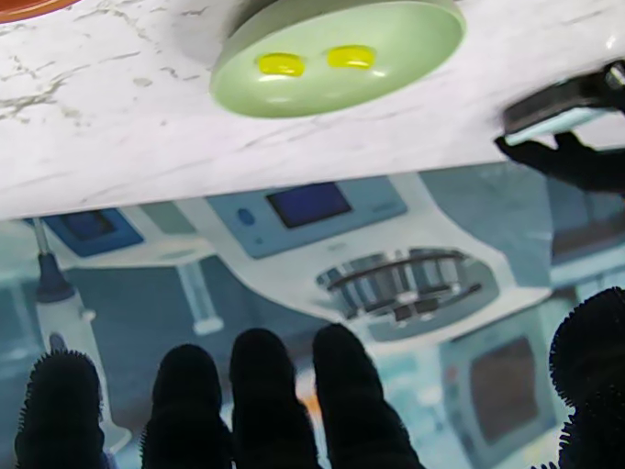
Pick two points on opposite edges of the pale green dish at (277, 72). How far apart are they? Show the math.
Actual span ~ 9.0 cm
Edge pixels: (211, 81), (457, 9)
Apparent span = sqrt((457 - 211)**2 + (81 - 9)**2) = 256 px
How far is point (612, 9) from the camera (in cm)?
23.2
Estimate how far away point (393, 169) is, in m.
0.526
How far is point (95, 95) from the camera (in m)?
0.217
